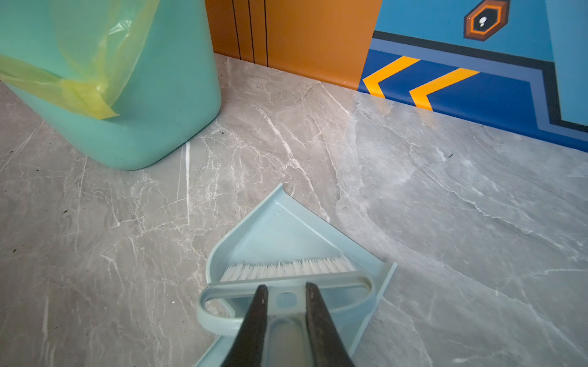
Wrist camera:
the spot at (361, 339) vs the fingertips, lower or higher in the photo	lower
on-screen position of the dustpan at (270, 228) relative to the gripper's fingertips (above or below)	above
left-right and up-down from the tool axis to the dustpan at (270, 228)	left: 0.014 m, then down: 0.049 m
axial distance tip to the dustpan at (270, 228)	0.101 m
